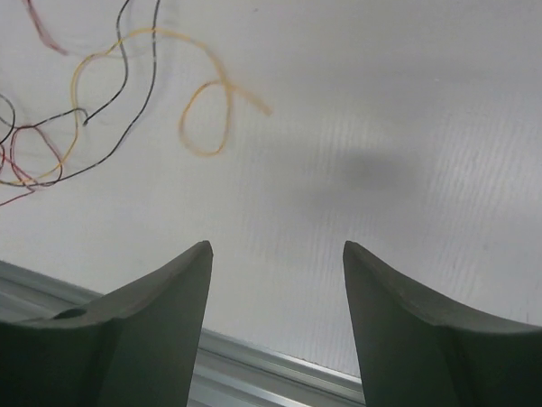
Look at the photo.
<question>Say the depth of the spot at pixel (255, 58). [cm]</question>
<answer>25.9 cm</answer>
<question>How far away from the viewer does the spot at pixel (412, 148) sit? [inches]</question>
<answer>9.2 in</answer>
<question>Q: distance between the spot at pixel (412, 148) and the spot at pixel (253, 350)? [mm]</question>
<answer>213 mm</answer>
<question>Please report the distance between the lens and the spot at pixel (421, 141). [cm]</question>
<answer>23.2 cm</answer>
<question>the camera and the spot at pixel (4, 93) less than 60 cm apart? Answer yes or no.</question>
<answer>yes</answer>
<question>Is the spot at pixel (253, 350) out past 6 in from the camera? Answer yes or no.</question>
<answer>yes</answer>
